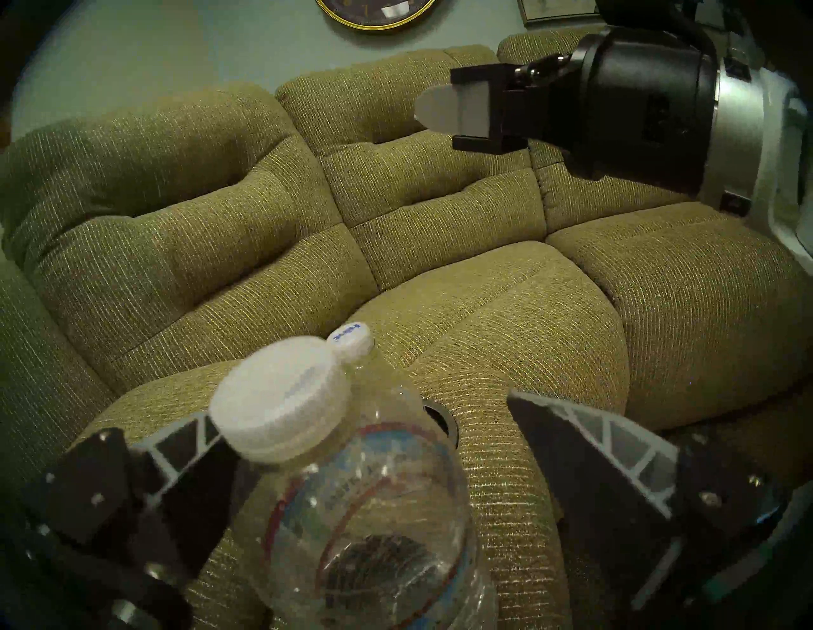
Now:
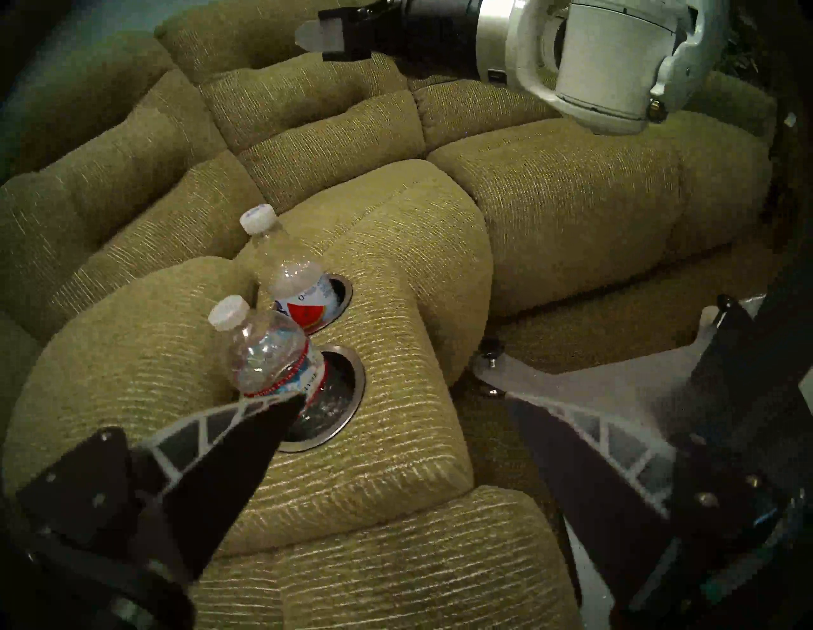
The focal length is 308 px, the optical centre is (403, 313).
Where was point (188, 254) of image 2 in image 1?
[286, 329]
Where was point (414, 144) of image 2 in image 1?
[534, 225]
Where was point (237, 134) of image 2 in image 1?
[352, 208]
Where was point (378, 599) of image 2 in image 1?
out of view
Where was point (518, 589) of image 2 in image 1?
out of view
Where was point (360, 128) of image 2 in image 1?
[477, 208]
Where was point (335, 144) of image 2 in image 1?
[449, 224]
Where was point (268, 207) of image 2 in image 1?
[363, 328]
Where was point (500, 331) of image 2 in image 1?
hidden
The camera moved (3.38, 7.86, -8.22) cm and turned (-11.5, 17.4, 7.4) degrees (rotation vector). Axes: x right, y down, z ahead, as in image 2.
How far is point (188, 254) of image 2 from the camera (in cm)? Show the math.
Same point in image 1: (286, 329)
Lens distortion: too large to triangulate
Depth ≈ 59.1 cm
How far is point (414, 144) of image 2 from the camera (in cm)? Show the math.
Same point in image 1: (534, 225)
Lens distortion: small
Corrected for the turn = (534, 225) rotated by (11.5, -17.4, -7.4) degrees = (423, 152)
Shift in x = 423 - 414 = 9 px, too small to triangulate
Depth ≈ 101.4 cm
